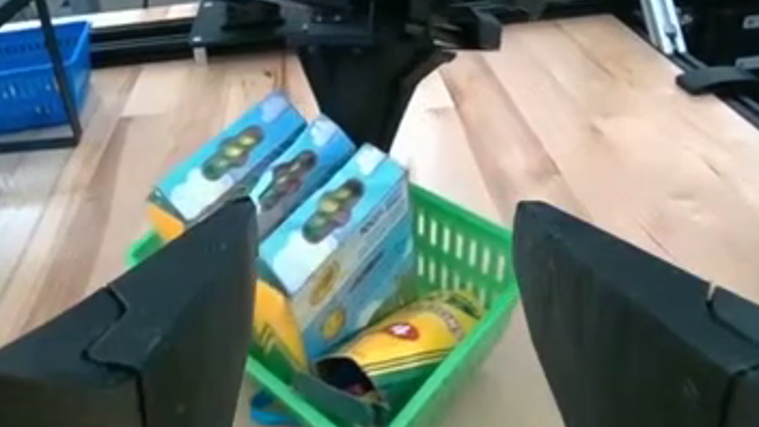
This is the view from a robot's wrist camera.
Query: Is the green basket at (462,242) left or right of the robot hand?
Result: Aligning the TCP with the green basket at (462,242) requires a shift to the right.
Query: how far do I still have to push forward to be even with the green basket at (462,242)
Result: Measured along the approach axis, the fingertips are short of the green basket at (462,242) by 0.173m.
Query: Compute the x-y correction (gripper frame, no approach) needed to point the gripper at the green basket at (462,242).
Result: In the gripper's frame, pointing the fingers straight at the green basket at (462,242) calls for a shift of 0.049m to the right and 0.101m down.
